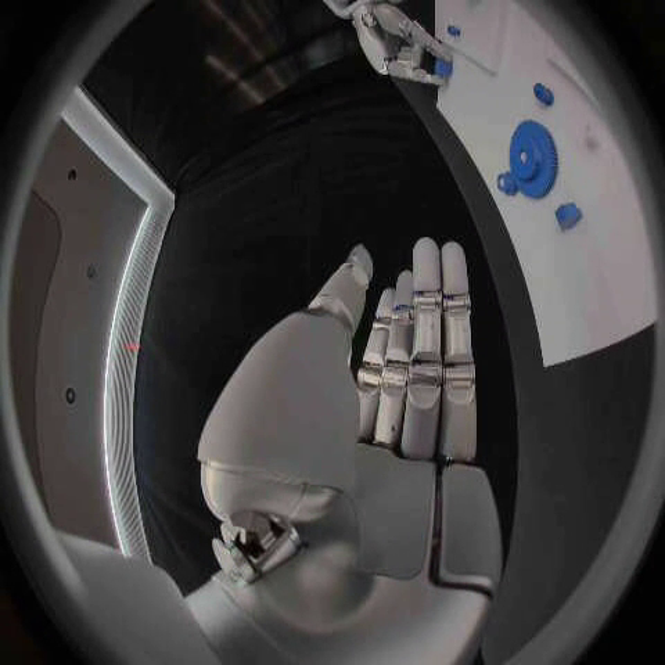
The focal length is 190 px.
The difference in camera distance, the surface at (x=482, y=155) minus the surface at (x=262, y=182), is -0.745 m.
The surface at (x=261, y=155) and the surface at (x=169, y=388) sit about 1.259 m from each other.
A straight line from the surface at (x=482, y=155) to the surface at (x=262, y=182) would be 1.096 m long.
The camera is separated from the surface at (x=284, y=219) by 0.797 m.
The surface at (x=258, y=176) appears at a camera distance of 0.935 m.
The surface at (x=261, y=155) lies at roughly 0.987 m from the camera.
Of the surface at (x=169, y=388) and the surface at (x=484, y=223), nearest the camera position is the surface at (x=484, y=223).
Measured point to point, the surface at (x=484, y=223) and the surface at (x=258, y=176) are 1.180 m apart.
